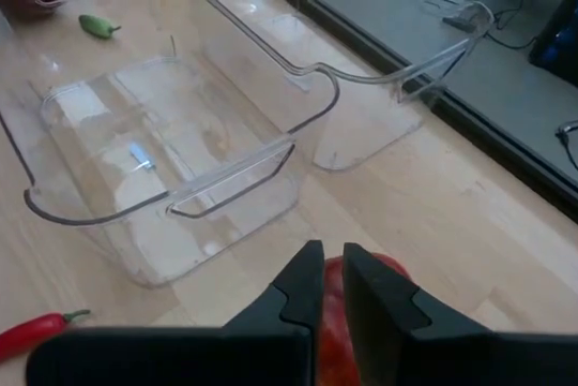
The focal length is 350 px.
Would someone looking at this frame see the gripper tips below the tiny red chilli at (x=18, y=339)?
No.
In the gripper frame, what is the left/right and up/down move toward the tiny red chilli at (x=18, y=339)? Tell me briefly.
Shift 18 centimeters left and 9 centimeters down.
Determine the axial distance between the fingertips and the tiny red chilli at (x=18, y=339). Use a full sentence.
The approach depth from the fingertips to the tiny red chilli at (x=18, y=339) is about 6 centimeters.
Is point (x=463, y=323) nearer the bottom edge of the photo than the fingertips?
Yes.
